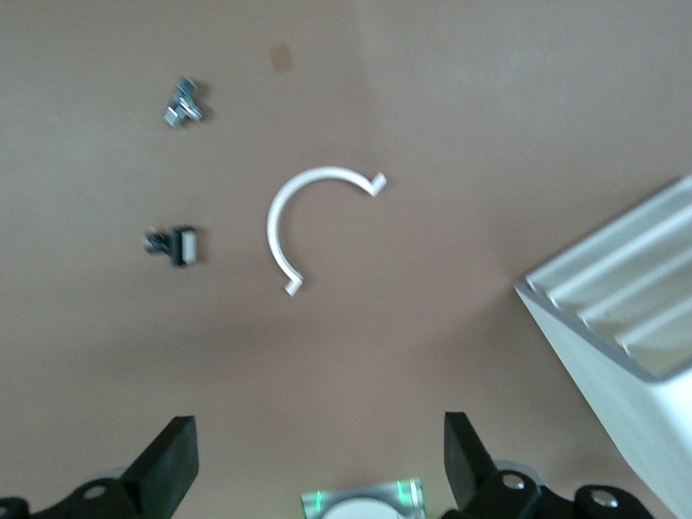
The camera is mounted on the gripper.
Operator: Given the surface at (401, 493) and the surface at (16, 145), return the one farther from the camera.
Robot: surface at (401, 493)
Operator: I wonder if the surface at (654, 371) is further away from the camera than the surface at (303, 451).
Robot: No.
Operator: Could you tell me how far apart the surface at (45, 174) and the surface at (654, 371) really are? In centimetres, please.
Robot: 70.2
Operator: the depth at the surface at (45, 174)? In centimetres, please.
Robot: 54.1
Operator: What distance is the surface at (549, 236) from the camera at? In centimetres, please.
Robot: 56.7
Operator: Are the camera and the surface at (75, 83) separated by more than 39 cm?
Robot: Yes.
